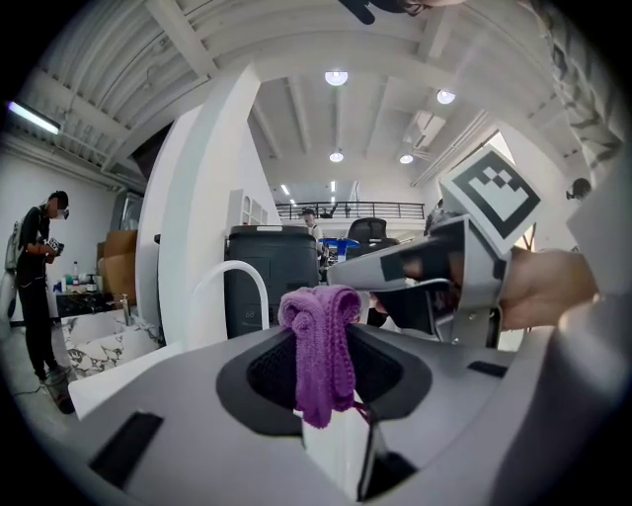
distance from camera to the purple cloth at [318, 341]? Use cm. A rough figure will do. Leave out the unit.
8
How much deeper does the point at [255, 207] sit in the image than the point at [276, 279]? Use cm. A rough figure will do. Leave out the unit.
156
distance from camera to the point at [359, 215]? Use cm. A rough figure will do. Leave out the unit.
619
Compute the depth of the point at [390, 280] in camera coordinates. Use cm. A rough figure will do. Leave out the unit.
11
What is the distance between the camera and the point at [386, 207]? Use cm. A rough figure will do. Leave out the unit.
598
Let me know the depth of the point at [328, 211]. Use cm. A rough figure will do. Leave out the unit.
645
